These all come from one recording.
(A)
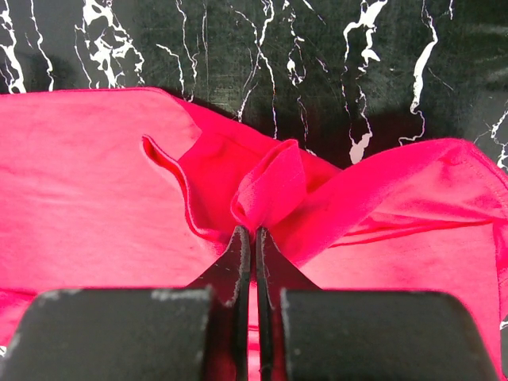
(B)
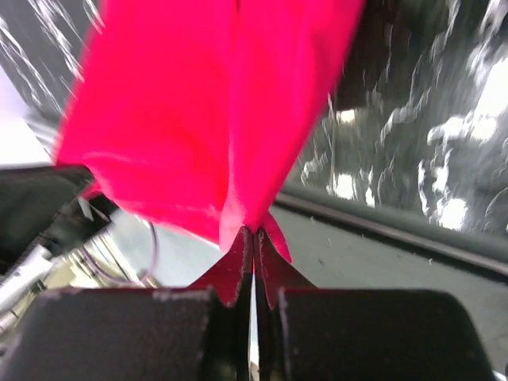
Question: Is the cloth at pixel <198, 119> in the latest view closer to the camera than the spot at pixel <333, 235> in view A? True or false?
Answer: False.

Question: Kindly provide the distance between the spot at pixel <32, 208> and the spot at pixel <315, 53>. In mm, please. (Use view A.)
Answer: 339 millimeters.

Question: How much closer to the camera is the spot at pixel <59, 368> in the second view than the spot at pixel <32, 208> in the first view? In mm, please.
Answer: 315 millimeters.

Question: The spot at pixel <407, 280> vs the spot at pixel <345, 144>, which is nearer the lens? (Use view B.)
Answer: The spot at pixel <345, 144>.

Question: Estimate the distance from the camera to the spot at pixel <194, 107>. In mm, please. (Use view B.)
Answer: 232 millimeters.

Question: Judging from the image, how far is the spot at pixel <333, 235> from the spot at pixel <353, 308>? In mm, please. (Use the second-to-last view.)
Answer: 139 millimeters.

